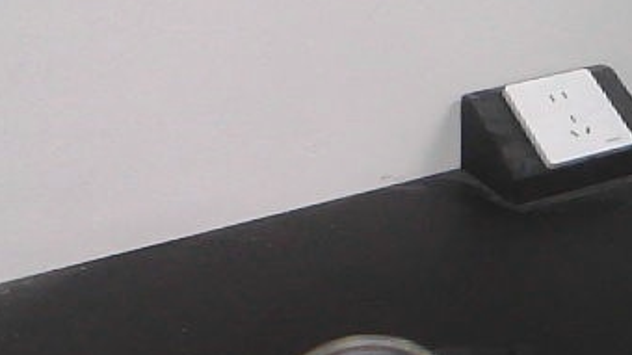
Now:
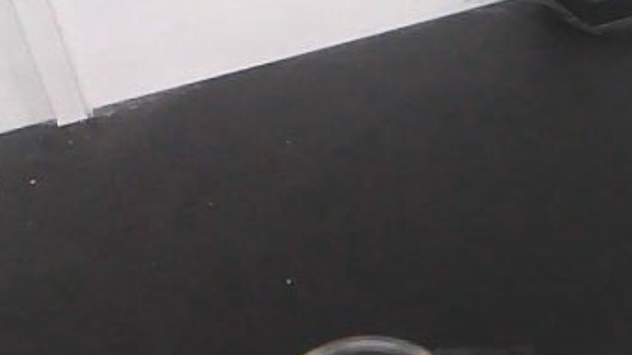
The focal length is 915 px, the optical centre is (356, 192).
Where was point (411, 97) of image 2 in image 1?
[325, 279]
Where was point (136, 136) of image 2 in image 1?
[5, 326]
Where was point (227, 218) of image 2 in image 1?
out of view
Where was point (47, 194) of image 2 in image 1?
out of view
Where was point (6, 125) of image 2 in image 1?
out of view
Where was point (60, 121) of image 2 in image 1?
out of view
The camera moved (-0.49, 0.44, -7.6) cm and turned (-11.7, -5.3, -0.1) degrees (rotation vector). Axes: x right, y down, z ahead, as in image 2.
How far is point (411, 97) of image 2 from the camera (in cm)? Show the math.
In image 1: (325, 279)
Lens distortion: small
With the camera's turn undone = (325, 279) rotated by (11.7, 5.3, 0.1) degrees = (410, 91)
Shift in y = 91 - 97 = -6 px, too small to triangulate
Depth by eye ≈ 72.4 cm
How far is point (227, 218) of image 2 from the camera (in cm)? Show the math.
In image 1: out of view, so can't triangulate
Depth by eye ≈ 62.4 cm
